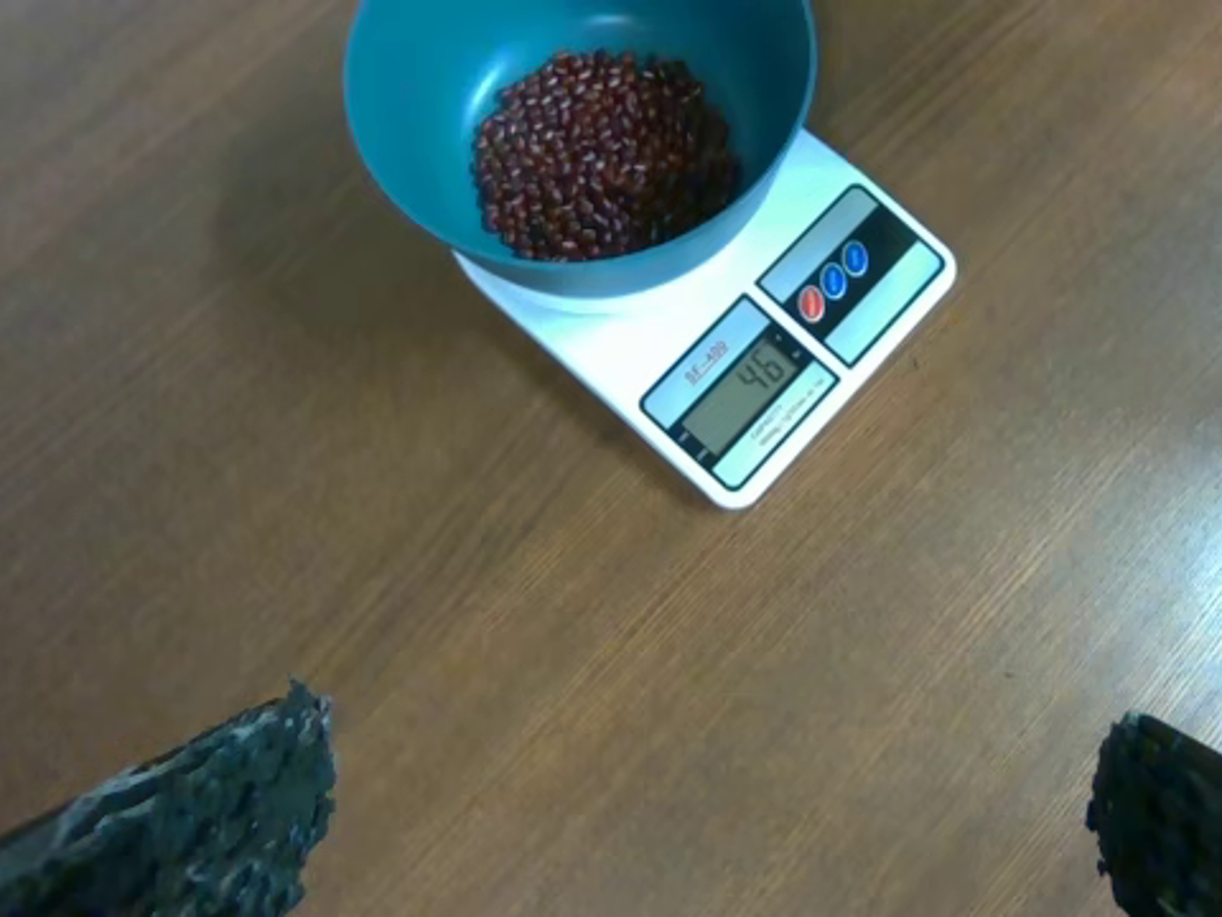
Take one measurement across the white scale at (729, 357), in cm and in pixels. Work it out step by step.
Actual size ≈ 15.3 cm
Opposite edges: (595, 391), (821, 143)
Size in the image = √((821 - 595)² + (391 - 143)²) = 336 px
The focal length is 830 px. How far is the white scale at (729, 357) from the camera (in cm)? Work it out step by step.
Depth = focal length × actual size / size in the image = 830 × 15.3 / 336 = 37.8 cm
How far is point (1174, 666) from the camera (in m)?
0.34
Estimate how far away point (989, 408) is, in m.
0.36
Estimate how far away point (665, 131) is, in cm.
35.1
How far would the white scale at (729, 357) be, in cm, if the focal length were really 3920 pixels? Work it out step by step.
Depth = focal length × actual size / size in the image = 3920 × 15.3 / 336 = 178.5 cm
